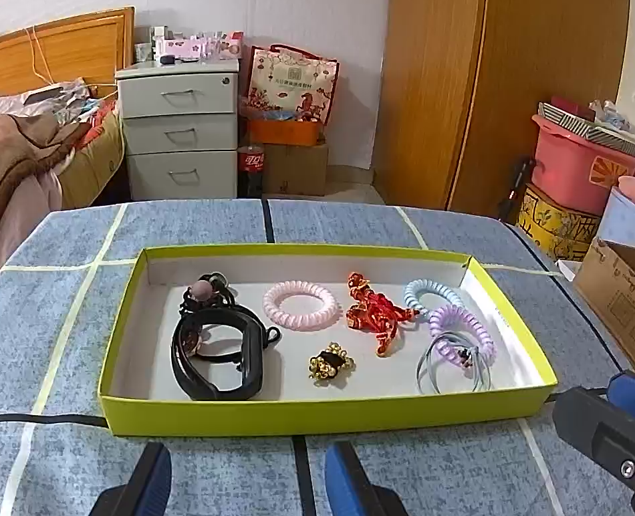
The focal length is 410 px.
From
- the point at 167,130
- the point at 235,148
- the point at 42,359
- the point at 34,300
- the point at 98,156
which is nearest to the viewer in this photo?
the point at 42,359

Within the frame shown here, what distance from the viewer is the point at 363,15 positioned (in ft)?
5.187

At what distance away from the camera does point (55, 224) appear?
0.375m

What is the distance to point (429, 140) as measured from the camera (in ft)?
4.126

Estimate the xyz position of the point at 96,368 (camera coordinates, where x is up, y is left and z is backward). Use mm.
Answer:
(-66, 139, -225)

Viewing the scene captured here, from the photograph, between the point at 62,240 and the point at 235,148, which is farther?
the point at 235,148

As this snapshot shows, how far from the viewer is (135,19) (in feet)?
4.696

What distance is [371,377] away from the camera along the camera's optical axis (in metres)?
0.252

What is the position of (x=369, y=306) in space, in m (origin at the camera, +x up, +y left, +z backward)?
(-0.035, -0.039, -0.302)

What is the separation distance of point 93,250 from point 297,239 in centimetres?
19.3

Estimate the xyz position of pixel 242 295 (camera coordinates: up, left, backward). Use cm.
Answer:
(-2.8, 5.7, -30.9)

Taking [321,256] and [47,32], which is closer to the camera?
[321,256]

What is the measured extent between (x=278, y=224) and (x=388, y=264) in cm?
12.7

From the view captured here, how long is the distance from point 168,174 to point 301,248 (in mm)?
1187

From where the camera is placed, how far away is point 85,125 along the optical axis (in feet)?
3.744

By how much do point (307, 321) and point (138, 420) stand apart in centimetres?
13.4

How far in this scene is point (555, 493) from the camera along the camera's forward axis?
0.633ft

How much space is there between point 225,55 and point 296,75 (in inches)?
11.22

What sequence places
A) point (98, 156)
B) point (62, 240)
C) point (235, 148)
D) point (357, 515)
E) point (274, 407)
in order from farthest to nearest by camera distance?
point (235, 148) → point (98, 156) → point (62, 240) → point (274, 407) → point (357, 515)

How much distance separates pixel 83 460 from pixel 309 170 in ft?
5.278

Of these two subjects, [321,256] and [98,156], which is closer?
[321,256]

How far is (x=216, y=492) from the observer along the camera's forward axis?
172mm

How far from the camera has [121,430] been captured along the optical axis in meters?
0.185
